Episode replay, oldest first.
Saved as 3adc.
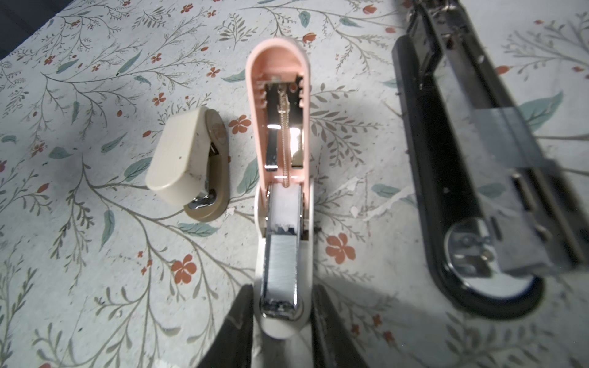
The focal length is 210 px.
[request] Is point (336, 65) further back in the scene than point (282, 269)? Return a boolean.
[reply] true
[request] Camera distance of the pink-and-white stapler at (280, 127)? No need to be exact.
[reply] 8 cm
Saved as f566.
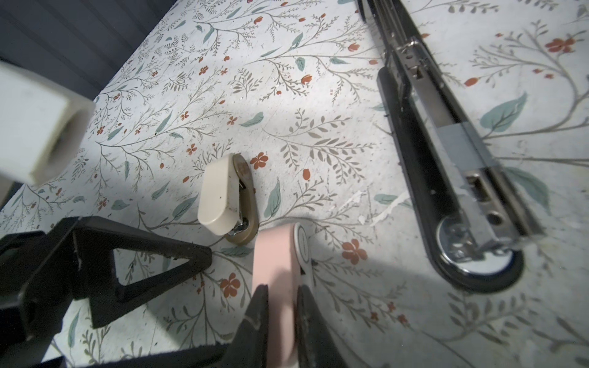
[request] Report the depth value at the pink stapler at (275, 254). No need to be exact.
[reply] 11 cm
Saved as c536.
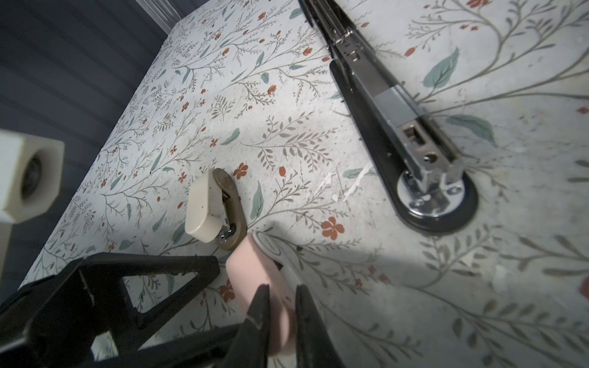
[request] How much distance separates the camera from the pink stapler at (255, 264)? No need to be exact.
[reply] 11 cm
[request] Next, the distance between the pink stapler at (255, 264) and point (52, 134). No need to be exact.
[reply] 59 cm
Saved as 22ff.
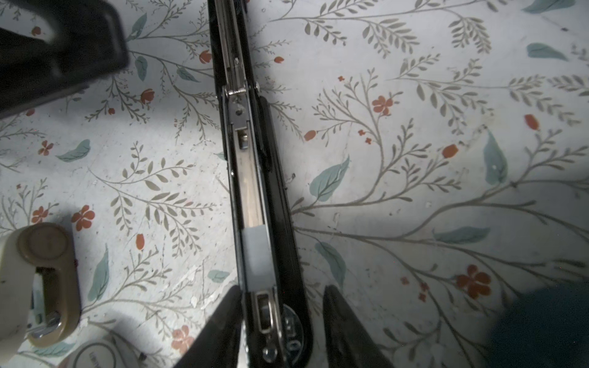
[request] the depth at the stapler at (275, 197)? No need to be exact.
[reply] 12 cm
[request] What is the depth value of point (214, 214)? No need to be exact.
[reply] 13 cm
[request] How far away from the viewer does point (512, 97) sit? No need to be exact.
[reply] 13 cm
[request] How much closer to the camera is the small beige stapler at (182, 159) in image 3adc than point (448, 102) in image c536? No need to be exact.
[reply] 3 cm
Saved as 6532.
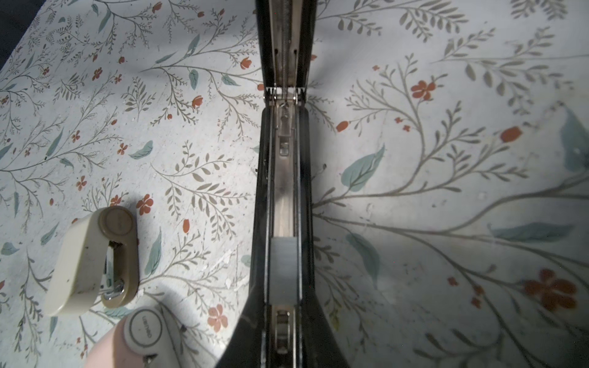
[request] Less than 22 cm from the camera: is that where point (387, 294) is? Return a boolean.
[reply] true
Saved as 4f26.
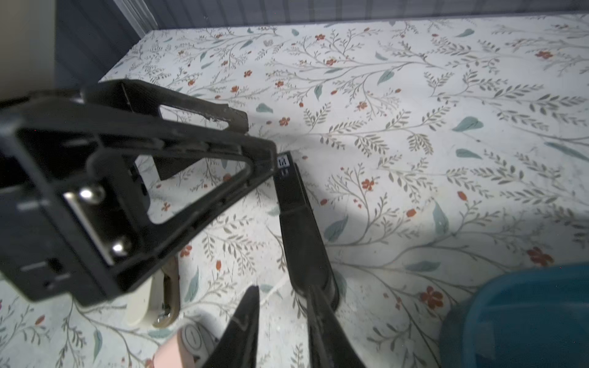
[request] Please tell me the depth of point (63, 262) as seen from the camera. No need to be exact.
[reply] 7 cm
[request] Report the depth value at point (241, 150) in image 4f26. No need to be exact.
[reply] 9 cm
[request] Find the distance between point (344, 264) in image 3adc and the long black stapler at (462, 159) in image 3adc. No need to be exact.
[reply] 7 cm
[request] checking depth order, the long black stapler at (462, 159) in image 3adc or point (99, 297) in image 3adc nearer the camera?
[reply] the long black stapler at (462, 159) in image 3adc
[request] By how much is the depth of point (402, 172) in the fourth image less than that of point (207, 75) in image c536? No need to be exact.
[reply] 21 cm
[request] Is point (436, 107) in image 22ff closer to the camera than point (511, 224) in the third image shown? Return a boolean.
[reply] false
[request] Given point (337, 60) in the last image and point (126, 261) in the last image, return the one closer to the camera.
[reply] point (126, 261) in the last image
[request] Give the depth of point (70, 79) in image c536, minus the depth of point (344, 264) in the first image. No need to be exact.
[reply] 36 cm
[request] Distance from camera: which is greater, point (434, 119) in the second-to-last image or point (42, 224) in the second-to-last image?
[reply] point (42, 224) in the second-to-last image
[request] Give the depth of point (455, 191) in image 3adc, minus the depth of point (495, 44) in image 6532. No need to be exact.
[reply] -3 cm
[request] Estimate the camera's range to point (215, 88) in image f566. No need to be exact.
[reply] 27 cm
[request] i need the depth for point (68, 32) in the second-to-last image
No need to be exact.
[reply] 31 cm
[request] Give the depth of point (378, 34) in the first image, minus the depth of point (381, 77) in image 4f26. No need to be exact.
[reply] -14 cm
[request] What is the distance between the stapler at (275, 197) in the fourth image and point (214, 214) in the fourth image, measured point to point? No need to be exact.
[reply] 4 cm
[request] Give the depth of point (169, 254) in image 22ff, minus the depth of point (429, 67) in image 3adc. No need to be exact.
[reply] 2 cm
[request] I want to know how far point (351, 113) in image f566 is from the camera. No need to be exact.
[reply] 17 cm
